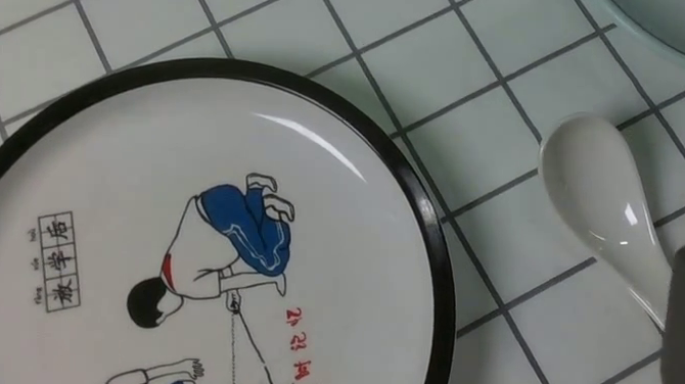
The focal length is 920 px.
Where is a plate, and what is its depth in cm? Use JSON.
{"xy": [187, 287], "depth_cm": 34.4}
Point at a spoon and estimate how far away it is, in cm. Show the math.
Position in the image: (587, 162)
Endpoints: (566, 119), (656, 326)
Size in pixels = sqrt((656 - 566)**2 + (326 - 119)**2) = 226 px
Physical size ~ 8.3 cm
Distance = focal length * physical size / size in pixels = 920 * 8.3 / 226 = 33.8 cm
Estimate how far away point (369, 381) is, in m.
0.33
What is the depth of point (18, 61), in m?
0.39
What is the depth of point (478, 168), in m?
0.37
